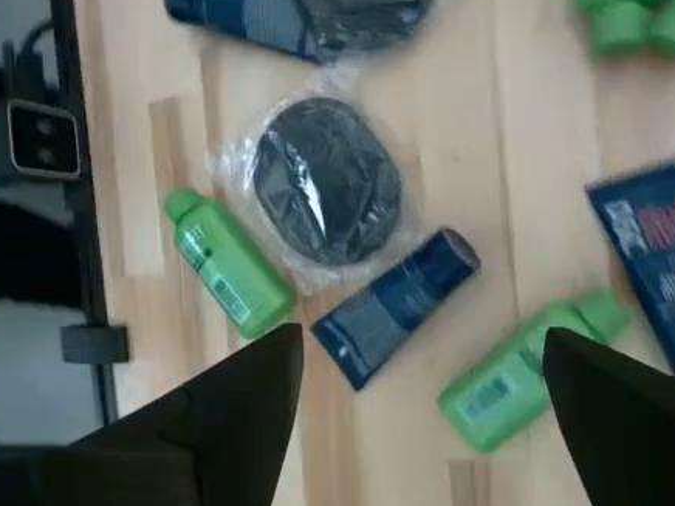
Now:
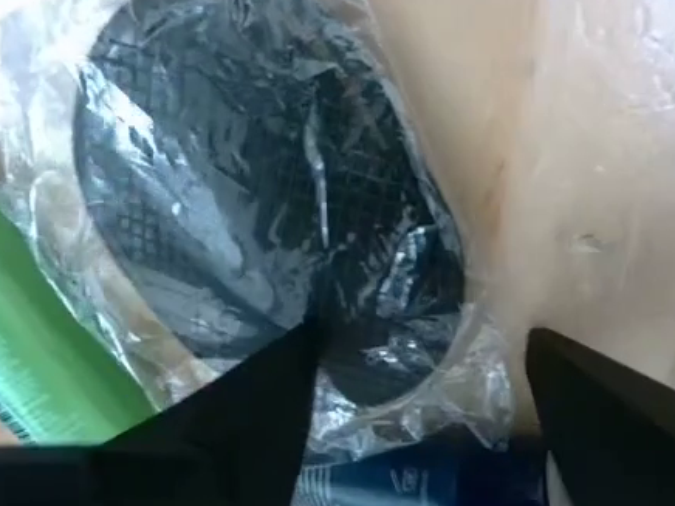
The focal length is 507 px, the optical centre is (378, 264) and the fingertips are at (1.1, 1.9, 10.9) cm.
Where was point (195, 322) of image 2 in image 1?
[294, 232]
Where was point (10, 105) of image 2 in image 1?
[234, 162]
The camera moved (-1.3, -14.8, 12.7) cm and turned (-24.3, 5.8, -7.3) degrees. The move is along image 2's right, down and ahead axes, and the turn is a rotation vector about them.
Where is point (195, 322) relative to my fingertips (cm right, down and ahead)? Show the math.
In image 1: (294, 232)
Lens distortion: small
With the camera's turn undone = (294, 232) rotated by (24.3, -5.8, 7.3) degrees = (245, -25)
Parallax in y = -25 - 322 = -347 px
Pixels from centre = -25 - 264 = -289 px
Depth = (focal length · move down - pixels from centre · move ahead) / parallax = (507 · (-14.8) - (-289) · 12.7) / (-347) = (-7503.6 - (-3670.3)) / (-347) = -3833.3 / (-347) = 11.0 cm
Right of the camera = (x - centre x) · depth / focal length = (195 - 378) · 11.0 / 507 = -4.0 cm
Down from the camera = (y - centre y) · depth / focal length = (322 - 264) · 11.0 / 507 = 1.3 cm
Offset = (right, down, depth) - fingertips = (-4.0, 1.3, 11.0) - (1.1, 1.9, 10.9) = (-5.1, -0.6, 0.1) cm
Between the fingers? no
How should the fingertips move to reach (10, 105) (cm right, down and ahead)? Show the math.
In image 1: (234, 162)
Lens distortion: small
With the camera's turn undone = (234, 162) rotated by (24.3, -5.8, 7.3) degrees = (171, -138)
Parallax in y = -138 - 105 = -243 px
Pixels from centre = -138 - 264 = -402 px
Depth = (focal length · move down - pixels from centre · move ahead) / parallax = (507 · (-14.8) - (-402) · 12.7) / (-243) = (-7503.6 - (-5105.4)) / (-243) = -2398.2 / (-243) = 9.9 cm
Right of the camera = (x - centre x) · depth / focal length = (10 - 378) · 9.9 / 507 = -7.2 cm
Down from the camera = (y - centre y) · depth / focal length = (105 - 264) · 9.9 / 507 = -3.1 cm
Offset = (right, down, depth) - fingertips = (-7.2, -3.1, 9.9) - (1.1, 1.9, 10.9) = (-8.3, -5.0, -1.0) cm
Between the fingers? no
